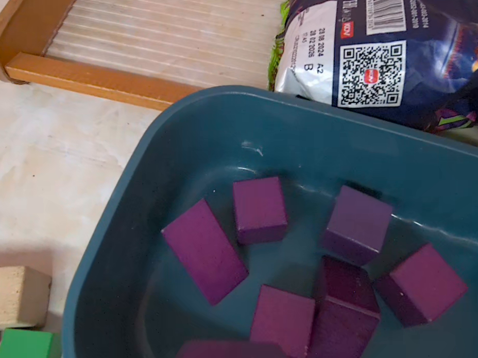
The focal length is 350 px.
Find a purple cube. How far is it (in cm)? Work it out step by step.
Pixel: (422, 287)
Opposite edges: (392, 310), (449, 266)
Size in pixels = sqrt((449 - 392)^2 + (310 - 266)^2) = 72 px
Physical size ≈ 3.7 cm
Distance from the camera = focal length * physical size / size in pixels = 350 * 3.7 / 72 = 18.0 cm
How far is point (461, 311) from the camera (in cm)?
20.2
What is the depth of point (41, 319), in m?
0.20
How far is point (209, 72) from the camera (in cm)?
27.8
